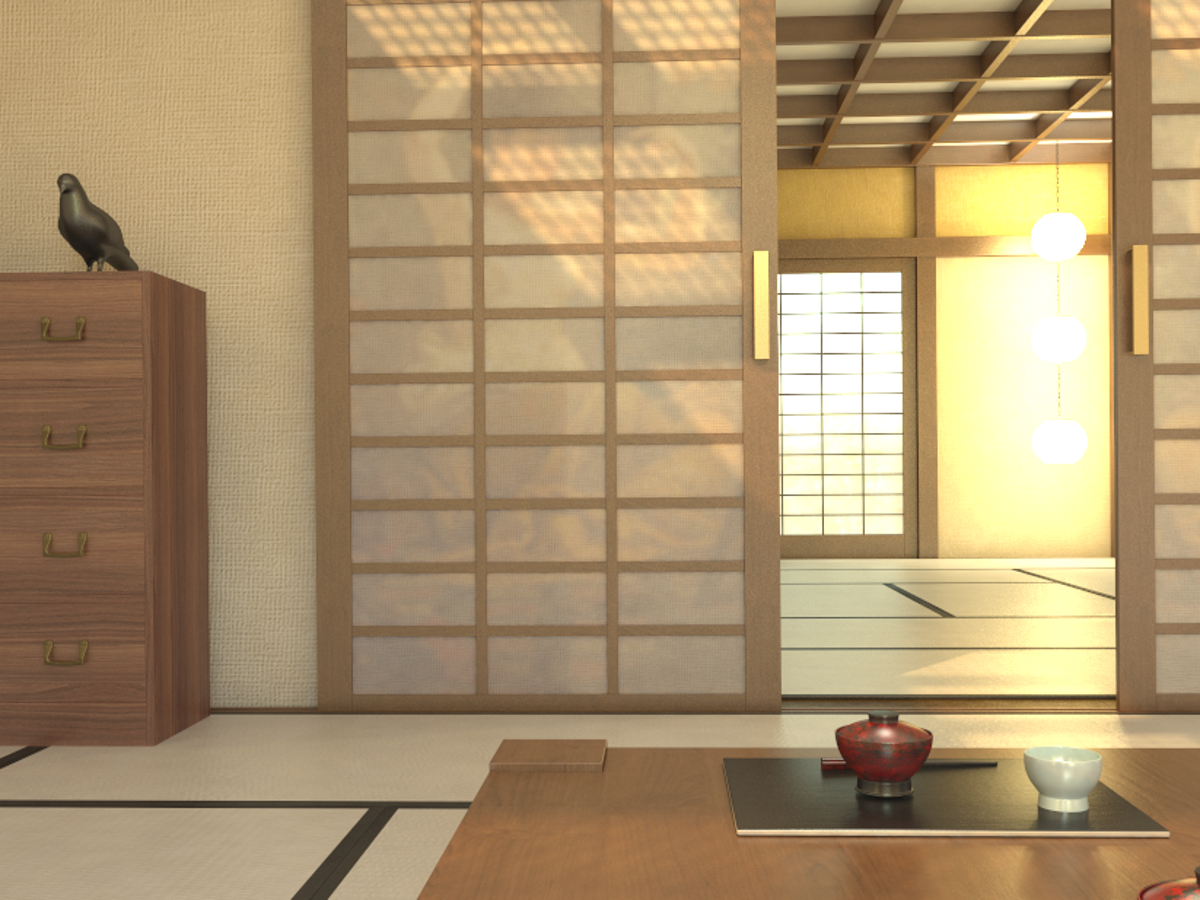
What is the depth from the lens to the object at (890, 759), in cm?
134.4
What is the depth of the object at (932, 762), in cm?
147.1
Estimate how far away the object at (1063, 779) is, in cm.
128.7
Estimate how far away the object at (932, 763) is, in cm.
145.8
